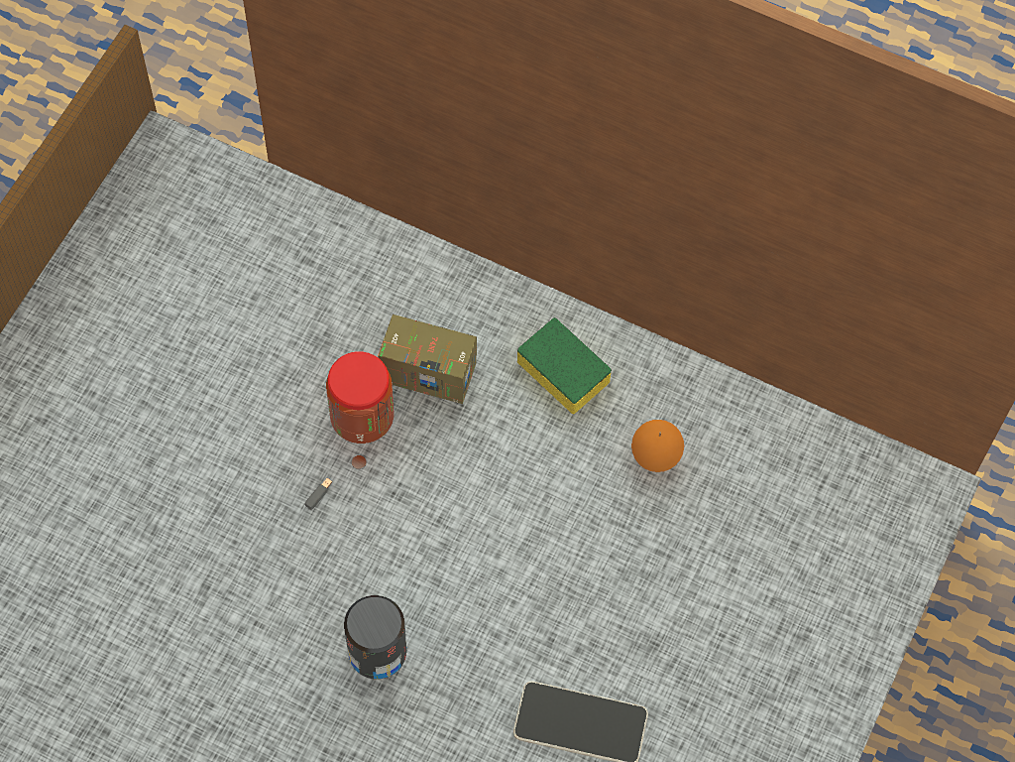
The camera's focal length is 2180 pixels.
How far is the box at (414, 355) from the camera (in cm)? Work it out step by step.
Actual size ~ 12.4 cm
Endpoints: (381, 346), (473, 371)
Size in pixels = sqrt((473 - 381)**2 + (371 - 346)**2) = 95 px
Distance from the camera = focal length * actual size / size in pixels = 2180 * 12.4 / 95 = 284.5 cm
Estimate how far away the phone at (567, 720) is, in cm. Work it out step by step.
Actual size ~ 15.7 cm
Endpoints: (519, 709), (642, 737)
Size in pixels = sqrt((642 - 519)**2 + (737 - 709)**2) = 126 px
Distance from the camera = focal length * actual size / size in pixels = 2180 * 15.7 / 126 = 271.6 cm
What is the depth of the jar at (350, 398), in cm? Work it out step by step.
Actual size ~ 8.1 cm
Endpoints: (328, 401), (391, 393)
Size in pixels = sqrt((391 - 328)**2 + (401 - 393)**2) = 64 px
Distance from the camera = focal length * actual size / size in pixels = 2180 * 8.1 / 64 = 275.9 cm
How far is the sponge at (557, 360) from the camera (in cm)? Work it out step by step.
Actual size ~ 11.6 cm
Endpoints: (532, 336), (595, 395)
Size in pixels = sqrt((595 - 532)**2 + (395 - 336)**2) = 86 px
Distance from the camera = focal length * actual size / size in pixels = 2180 * 11.6 / 86 = 294.0 cm
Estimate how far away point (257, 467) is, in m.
2.852
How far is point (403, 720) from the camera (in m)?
2.707
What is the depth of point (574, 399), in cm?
286.0
